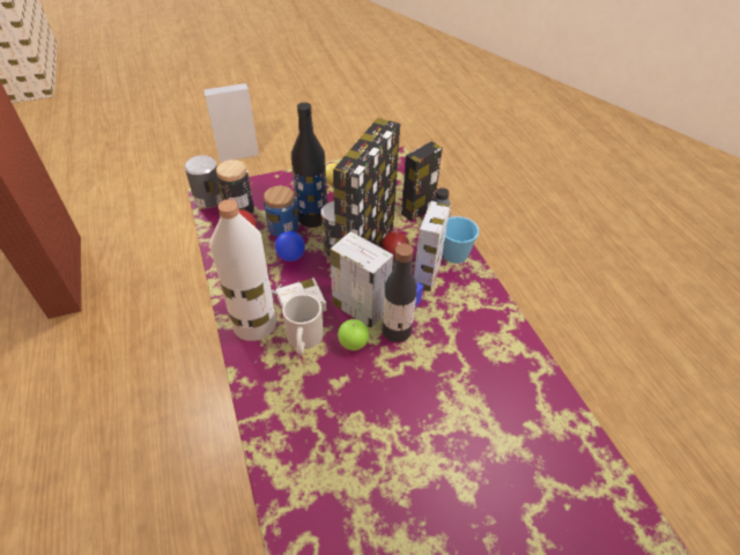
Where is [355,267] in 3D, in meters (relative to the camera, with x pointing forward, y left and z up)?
(1.003, 0.027, 0.018)

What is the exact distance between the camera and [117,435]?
73.82 inches

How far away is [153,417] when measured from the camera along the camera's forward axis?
192.2cm

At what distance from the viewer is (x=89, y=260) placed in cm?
243.6

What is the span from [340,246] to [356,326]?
156mm

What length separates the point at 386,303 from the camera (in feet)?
3.310

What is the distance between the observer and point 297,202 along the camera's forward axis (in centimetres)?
126.3

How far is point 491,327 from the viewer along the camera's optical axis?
1107 mm

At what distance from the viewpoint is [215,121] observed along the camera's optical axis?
109.20 inches

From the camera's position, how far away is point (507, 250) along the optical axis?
2533 millimetres

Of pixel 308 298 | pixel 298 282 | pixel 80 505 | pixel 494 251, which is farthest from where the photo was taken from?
pixel 494 251

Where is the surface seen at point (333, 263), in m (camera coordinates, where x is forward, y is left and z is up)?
(1.041, 0.070, 0.028)

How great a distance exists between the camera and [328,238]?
118.5 cm

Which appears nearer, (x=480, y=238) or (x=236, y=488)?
(x=236, y=488)

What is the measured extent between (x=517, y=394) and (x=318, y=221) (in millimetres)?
604

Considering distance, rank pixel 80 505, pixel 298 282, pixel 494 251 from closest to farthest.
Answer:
1. pixel 298 282
2. pixel 80 505
3. pixel 494 251

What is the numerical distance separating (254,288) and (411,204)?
0.480 meters

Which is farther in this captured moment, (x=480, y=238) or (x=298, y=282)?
(x=480, y=238)

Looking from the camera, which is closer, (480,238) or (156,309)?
(156,309)

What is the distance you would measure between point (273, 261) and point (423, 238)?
1.191ft

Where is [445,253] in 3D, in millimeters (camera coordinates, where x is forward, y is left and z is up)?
(1220, -171, 54)

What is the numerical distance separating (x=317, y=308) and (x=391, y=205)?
317 millimetres

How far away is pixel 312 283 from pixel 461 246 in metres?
0.333
